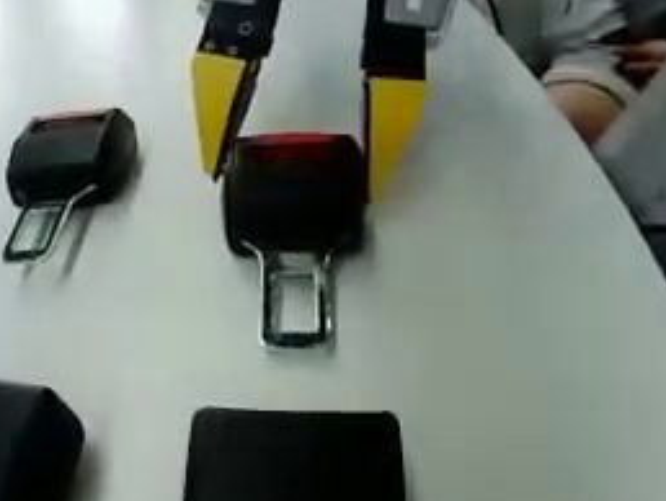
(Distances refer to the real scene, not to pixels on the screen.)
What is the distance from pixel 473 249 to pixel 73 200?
0.158 m

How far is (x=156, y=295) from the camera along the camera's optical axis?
17.8 centimetres

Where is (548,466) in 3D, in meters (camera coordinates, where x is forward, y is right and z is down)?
(0.147, 0.067, 0.062)

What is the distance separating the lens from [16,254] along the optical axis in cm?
17.9

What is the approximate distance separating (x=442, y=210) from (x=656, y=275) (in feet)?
0.339

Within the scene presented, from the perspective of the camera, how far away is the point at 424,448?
0.486 feet

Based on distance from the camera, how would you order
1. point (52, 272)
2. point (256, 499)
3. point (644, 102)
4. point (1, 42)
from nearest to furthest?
point (256, 499), point (52, 272), point (644, 102), point (1, 42)

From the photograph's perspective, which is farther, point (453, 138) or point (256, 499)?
point (453, 138)

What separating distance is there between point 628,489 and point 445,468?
6.4 cm

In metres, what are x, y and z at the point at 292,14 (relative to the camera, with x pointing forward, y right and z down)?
(0.379, -0.025, -0.177)

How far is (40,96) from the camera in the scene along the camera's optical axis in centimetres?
27.8

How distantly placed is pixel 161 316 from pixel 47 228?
69 mm

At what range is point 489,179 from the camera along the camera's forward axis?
0.810ft

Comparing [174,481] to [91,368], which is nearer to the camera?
[174,481]

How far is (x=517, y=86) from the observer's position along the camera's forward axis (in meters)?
0.329

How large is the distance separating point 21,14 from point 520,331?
0.462 meters

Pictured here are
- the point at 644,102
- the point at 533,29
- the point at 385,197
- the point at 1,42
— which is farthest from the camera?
the point at 533,29

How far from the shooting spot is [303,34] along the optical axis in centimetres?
34.9

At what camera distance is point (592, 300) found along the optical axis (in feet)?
0.654

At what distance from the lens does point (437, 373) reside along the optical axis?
167 millimetres

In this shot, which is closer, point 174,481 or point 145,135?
point 174,481

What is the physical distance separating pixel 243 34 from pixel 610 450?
0.197m

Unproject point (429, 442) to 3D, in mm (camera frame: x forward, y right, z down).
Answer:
(149, 29, 54)
